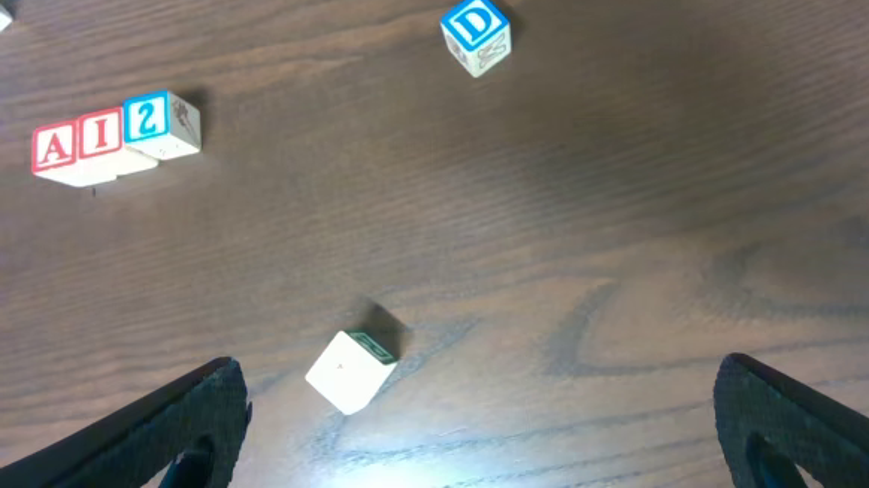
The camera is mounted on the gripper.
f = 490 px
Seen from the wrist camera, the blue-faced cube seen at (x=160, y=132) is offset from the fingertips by 19 centimetres left.
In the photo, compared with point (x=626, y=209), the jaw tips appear lower.
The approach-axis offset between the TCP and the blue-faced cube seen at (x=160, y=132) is 21 centimetres.
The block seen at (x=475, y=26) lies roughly 23 centimetres from the fingertips.
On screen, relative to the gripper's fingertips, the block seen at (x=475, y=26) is higher.
